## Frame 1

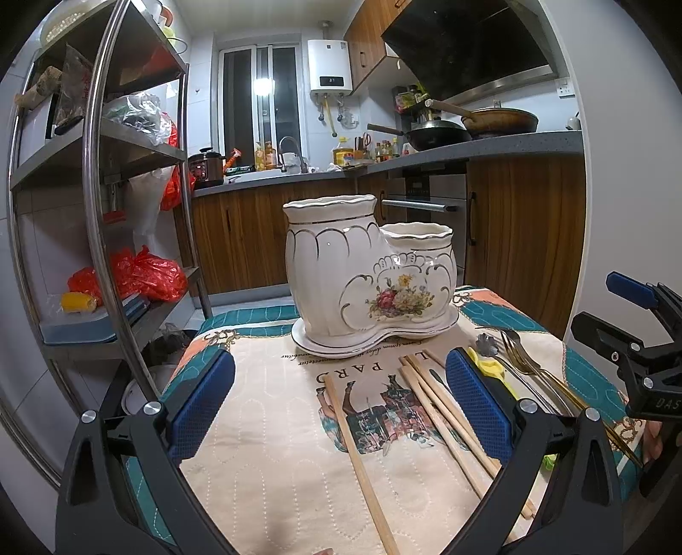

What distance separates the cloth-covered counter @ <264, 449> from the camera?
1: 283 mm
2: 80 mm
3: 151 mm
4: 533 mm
3
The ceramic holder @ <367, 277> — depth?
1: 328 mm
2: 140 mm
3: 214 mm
3
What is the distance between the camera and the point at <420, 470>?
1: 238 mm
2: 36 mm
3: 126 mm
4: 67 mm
3
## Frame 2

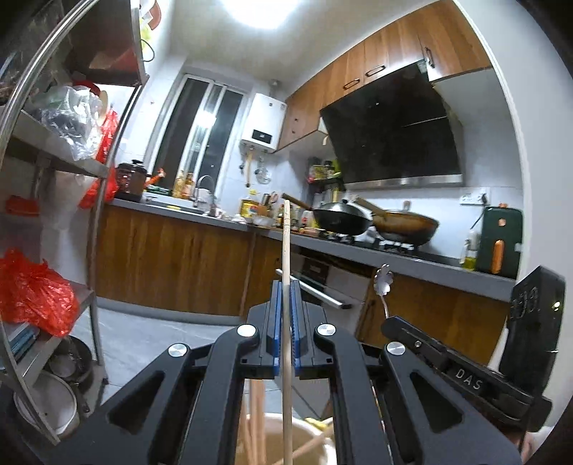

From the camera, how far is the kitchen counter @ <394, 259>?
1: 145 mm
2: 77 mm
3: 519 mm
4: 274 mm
3
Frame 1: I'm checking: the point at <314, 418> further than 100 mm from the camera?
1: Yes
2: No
1
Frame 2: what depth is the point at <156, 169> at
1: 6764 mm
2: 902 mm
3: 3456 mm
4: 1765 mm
4
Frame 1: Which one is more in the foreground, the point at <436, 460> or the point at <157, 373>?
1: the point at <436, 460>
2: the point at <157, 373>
1
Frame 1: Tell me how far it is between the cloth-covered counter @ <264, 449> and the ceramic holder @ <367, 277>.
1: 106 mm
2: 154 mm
2
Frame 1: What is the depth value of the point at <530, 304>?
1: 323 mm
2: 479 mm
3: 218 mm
2
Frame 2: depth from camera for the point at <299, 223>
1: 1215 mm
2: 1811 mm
2
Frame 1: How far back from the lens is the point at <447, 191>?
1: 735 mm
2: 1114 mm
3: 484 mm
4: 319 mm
1
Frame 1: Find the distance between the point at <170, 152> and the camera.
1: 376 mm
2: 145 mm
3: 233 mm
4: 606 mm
4
